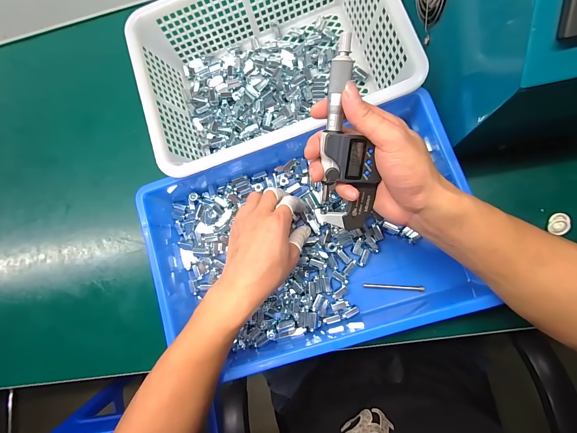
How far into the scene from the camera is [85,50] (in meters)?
0.427

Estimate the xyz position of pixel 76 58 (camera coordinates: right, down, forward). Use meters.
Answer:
(-0.330, -0.246, 0.429)

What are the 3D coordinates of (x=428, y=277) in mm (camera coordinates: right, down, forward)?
(171, 75, 337)

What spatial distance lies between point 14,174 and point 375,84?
22.91 inches

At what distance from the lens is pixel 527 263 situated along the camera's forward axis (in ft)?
0.720

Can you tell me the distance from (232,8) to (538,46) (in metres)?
0.349

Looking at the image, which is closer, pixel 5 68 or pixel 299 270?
pixel 299 270

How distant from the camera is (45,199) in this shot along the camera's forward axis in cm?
43.8

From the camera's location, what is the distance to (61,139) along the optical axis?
441 mm

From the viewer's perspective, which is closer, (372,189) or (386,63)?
(372,189)

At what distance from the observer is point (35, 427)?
118.9cm

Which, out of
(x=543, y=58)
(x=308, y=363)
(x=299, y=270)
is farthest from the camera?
(x=308, y=363)

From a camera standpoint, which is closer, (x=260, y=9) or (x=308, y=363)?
(x=260, y=9)

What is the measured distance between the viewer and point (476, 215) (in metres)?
0.220

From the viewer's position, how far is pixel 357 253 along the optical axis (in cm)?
34.4

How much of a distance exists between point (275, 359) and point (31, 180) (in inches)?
18.53

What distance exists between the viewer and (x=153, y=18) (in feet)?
1.173

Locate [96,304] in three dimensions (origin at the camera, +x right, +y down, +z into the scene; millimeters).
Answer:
(-279, 128, 402)

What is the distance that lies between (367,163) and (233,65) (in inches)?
10.91

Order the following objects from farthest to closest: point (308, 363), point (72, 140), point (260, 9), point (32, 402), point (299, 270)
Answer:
point (32, 402)
point (308, 363)
point (72, 140)
point (260, 9)
point (299, 270)

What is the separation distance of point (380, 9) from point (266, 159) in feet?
0.722

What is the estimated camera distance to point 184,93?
16.05 inches

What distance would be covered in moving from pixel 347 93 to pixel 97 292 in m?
0.426
